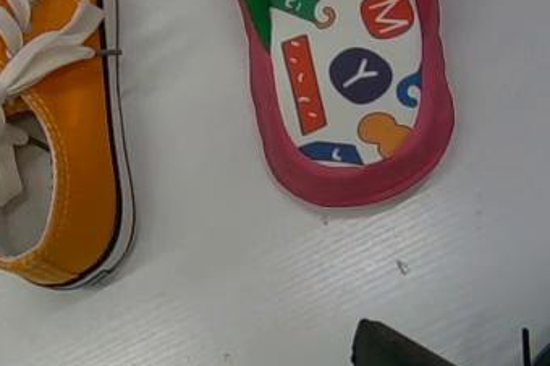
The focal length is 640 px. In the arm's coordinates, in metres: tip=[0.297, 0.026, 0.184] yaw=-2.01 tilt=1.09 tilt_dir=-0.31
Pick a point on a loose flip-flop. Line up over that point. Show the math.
Loose flip-flop: pixel (350, 44)
Going straight down, the gripper lands at: (259, 362)
Error right in the image ≈ 0.049 m
Error up in the image ≈ 0.133 m
Image right, in the arm's axes = (cos(yaw), sin(yaw)) = (cos(-2.01), sin(-2.01)) = (-0.425, -0.905)
Image up, in the arm's axes = (-sin(yaw), cos(yaw)) = (0.905, -0.425)
Move = error right × image right + error up × image up = 0.049 × (-0.425, -0.905) + 0.133 × (0.905, -0.425) = (0.100, -0.101) m
Target = tip + move = (0.297, 0.026) + (0.100, -0.101) = (0.397, -0.075) m
Length of the move = √(0.100² + (-0.101)²) = 0.142 m
Already lined up (within 0.02 m)? 0.142 ≥ 0.02, so no
